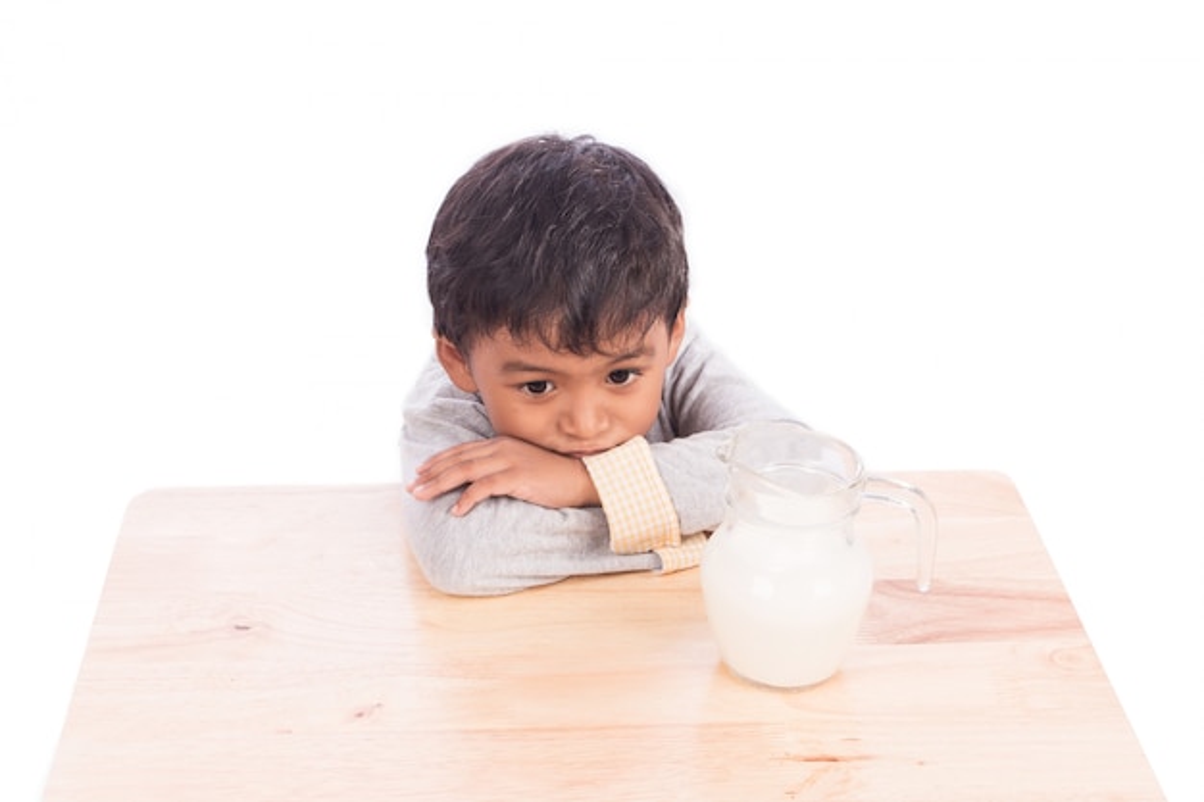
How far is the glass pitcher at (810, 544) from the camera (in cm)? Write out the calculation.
Edges: (793, 424), (793, 689)
Actual size ~ 15.4 cm
Apparent size = 689 - 424 = 265 px
Focal length ~ 2740 px
Depth = focal length * actual size / apparent size = 2740 * 15.4 / 265 = 159.2 cm
